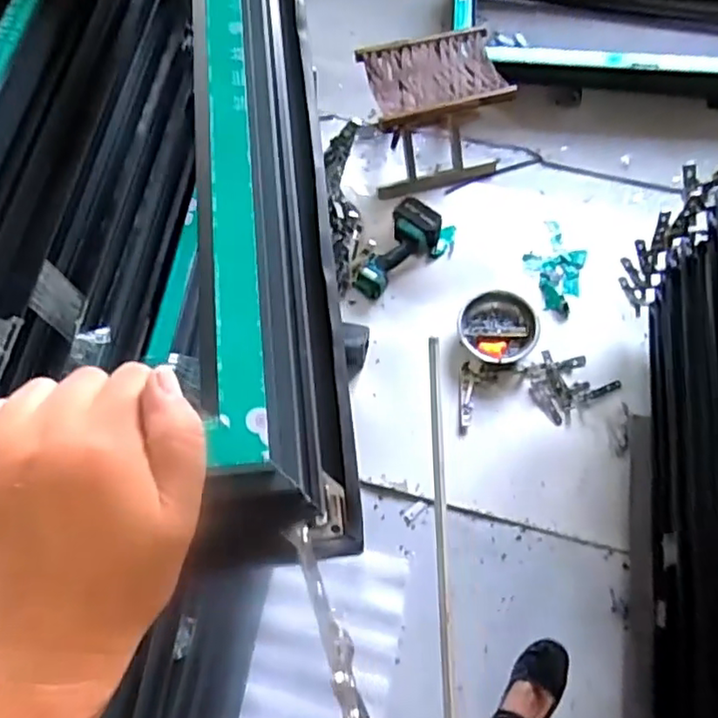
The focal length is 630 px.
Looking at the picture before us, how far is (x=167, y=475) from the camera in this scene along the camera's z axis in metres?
0.246

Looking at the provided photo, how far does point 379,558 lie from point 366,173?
977mm

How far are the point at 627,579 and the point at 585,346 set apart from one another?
20.64 inches

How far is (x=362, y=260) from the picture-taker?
1430 mm

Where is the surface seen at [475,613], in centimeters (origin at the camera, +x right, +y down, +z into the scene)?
(23.6, 51.6, 128.1)

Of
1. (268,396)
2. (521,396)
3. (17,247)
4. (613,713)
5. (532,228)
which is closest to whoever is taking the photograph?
(268,396)

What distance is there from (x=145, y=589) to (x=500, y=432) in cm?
125.3

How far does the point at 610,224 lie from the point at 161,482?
1629 mm

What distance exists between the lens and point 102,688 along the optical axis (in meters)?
0.237

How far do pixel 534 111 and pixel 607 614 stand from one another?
1298 mm

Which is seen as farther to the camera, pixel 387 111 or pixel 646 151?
pixel 646 151

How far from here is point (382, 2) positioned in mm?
1815

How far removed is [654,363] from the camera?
140.0 centimetres

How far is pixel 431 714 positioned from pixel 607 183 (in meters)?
1.349

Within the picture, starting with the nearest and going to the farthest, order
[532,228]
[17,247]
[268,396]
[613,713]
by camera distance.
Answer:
[268,396] → [17,247] → [613,713] → [532,228]

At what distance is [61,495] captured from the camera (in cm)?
23.3

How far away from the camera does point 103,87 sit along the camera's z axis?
0.524 metres

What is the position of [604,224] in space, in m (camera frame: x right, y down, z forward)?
(0.636, -0.349, 1.640)

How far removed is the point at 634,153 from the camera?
1701 mm

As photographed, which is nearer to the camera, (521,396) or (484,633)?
(484,633)

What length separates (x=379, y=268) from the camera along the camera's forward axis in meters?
1.509

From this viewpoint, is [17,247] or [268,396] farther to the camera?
[17,247]

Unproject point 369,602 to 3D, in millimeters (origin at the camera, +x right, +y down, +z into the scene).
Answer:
(22, 484, 1256)
